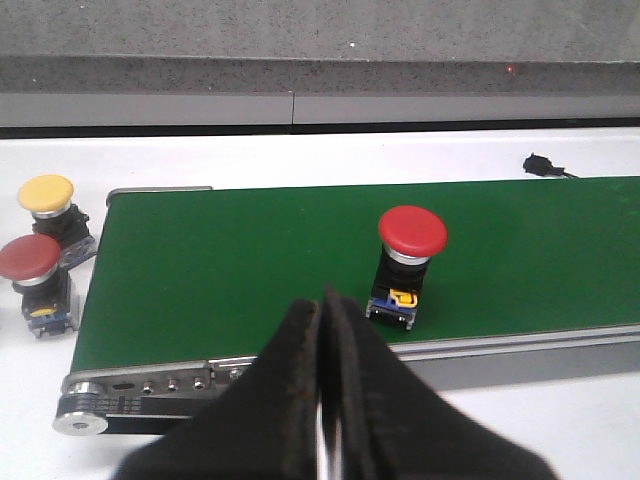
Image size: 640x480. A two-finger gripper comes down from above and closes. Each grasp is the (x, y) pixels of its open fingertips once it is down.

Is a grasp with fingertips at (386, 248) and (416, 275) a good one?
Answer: No

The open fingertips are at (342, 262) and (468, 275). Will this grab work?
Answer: Yes

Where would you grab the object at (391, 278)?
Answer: [[354, 249], [452, 281]]

